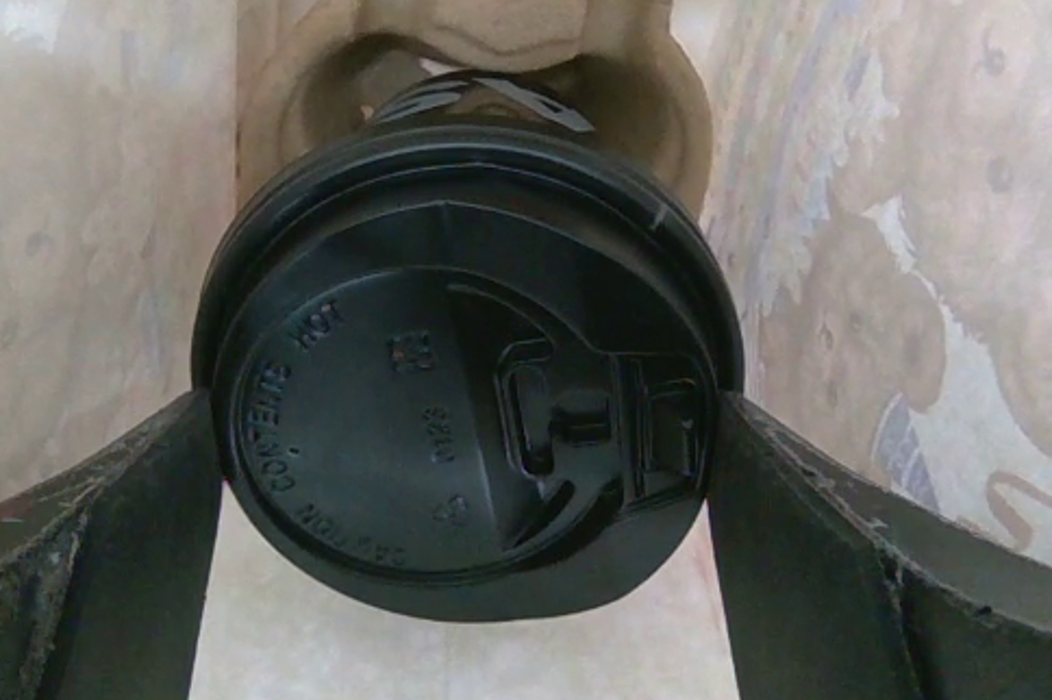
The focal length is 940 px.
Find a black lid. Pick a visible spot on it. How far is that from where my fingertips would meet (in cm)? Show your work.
Where the fingertips would meet: at (469, 412), depth ≈ 14.9 cm
Black lid: at (470, 351), depth ≈ 13.2 cm
Ahead = object depth − fingertip depth = 13.2 − 14.9 = -1.7 cm
Right of the fingertips ≈ 0.1 cm
Down from the fingertips ≈ -1.1 cm
Total distance = √(ahead² + right² + down²) = √((-1.7)² + 0.1² + (-1.1)²) = 2.0 cm
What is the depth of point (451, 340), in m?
0.13
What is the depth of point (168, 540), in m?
0.11
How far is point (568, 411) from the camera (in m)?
0.13
